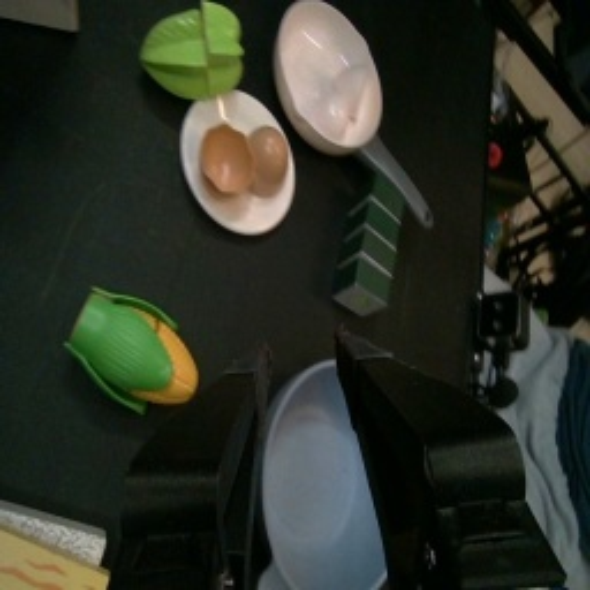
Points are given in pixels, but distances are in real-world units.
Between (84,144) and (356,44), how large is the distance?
259mm

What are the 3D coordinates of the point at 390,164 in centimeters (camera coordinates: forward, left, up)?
(34.5, -9.0, 9.5)

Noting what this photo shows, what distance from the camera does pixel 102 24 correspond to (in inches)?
10.19

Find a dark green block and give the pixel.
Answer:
[369, 252]

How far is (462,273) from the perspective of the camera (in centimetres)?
40.1

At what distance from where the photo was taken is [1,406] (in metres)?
0.201

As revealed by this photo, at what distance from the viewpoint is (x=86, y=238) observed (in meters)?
0.231

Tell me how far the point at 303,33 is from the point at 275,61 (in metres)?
0.044

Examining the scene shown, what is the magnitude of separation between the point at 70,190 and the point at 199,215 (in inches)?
3.28

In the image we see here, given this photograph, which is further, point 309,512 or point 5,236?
point 309,512

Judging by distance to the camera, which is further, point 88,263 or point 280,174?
point 280,174

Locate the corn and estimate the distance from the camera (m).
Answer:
[132, 353], 0.215 m

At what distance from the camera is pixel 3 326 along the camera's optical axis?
20.6 cm

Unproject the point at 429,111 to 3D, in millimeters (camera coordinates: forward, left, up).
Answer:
(417, -155, 162)

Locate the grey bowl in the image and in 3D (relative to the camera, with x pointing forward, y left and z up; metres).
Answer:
(312, 496), at (0.281, -0.013, -0.116)

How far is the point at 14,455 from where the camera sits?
0.201 meters

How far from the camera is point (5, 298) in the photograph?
20.8 centimetres

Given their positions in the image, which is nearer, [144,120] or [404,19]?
[144,120]

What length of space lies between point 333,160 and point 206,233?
0.452ft

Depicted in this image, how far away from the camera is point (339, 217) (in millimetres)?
332
